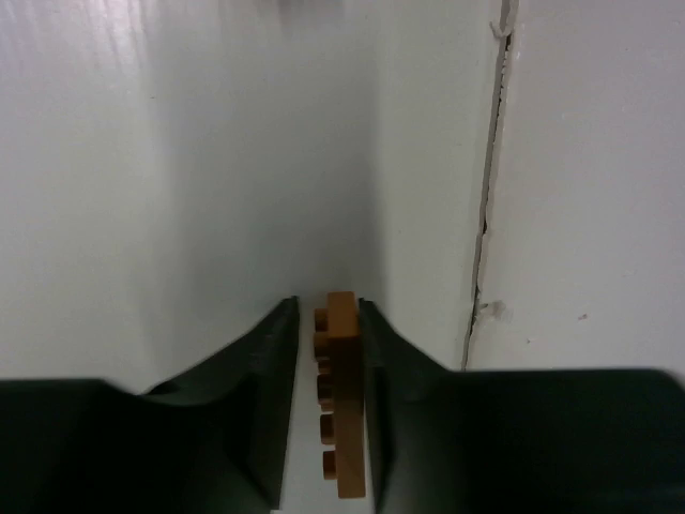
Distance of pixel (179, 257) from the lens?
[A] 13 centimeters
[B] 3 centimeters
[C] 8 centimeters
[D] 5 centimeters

A

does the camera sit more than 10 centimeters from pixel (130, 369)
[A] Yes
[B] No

A

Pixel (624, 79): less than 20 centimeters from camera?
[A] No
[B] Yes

B

